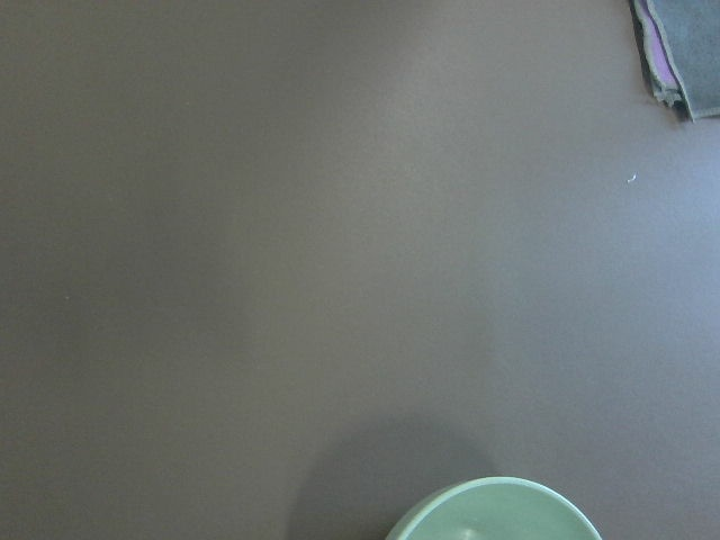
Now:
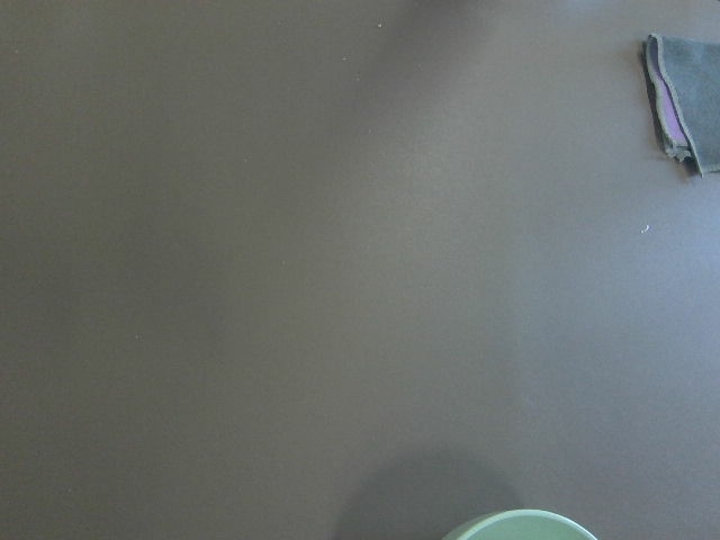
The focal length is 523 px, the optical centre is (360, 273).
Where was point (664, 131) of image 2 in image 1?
[652, 72]
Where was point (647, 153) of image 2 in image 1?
[634, 97]
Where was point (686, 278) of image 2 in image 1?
[676, 230]
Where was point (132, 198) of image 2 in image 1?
[57, 145]
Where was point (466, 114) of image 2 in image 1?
[435, 53]
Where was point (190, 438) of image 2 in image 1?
[126, 408]
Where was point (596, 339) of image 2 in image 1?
[579, 295]
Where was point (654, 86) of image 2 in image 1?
[641, 24]
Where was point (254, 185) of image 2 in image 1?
[197, 130]
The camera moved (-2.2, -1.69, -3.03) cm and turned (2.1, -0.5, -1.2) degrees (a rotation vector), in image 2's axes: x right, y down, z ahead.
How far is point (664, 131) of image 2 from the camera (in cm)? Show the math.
Same point in image 1: (652, 72)
Lens distortion: small
With the camera's turn undone = (652, 72) rotated by (-2.1, 0.5, 1.2) degrees = (658, 99)
Shift in y = 99 - 131 = -32 px
Pixels from centre = 99 - 273 = -174 px
Depth = (focal length * move down - pixels from centre * move ahead) / shift = (523 * (-1.69) - (-174) * (-3.03)) / (-32) = (-883.87 - 527.22) / (-32) = -1411.09 / (-32) = 44.1 cm
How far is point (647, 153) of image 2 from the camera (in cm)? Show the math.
Same point in image 1: (634, 97)
Lens distortion: small
With the camera's turn undone = (634, 97) rotated by (-2.1, 0.5, 1.2) degrees = (640, 123)
Shift in y = 123 - 153 = -30 px
Pixels from centre = 123 - 273 = -150 px
Depth = (focal length * move down - pixels from centre * move ahead) / shift = (523 * (-1.69) - (-150) * (-3.03)) / (-30) = (-883.87 - 454.5) / (-30) = -1338.37 / (-30) = 44.6 cm
